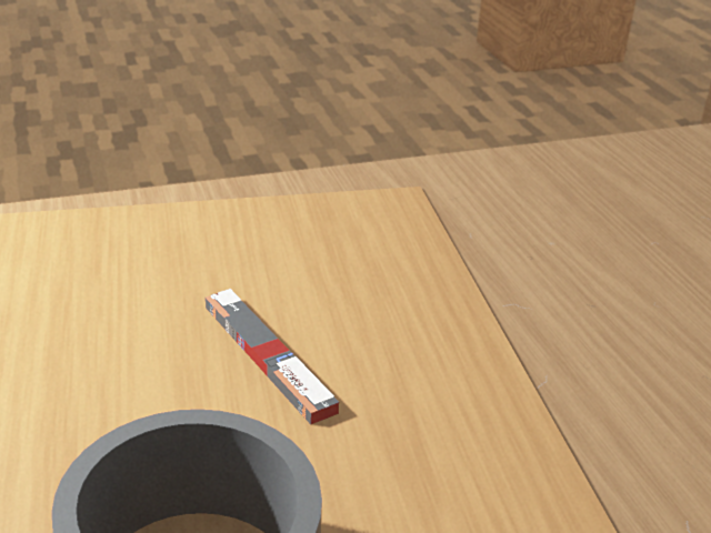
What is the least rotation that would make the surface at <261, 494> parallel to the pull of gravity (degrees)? 0
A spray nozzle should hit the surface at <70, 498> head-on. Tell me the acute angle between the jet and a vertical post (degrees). 1
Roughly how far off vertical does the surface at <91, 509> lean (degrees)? 0
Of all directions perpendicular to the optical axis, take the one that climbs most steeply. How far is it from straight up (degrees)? 32
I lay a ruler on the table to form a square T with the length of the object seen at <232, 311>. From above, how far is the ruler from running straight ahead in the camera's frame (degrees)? 56
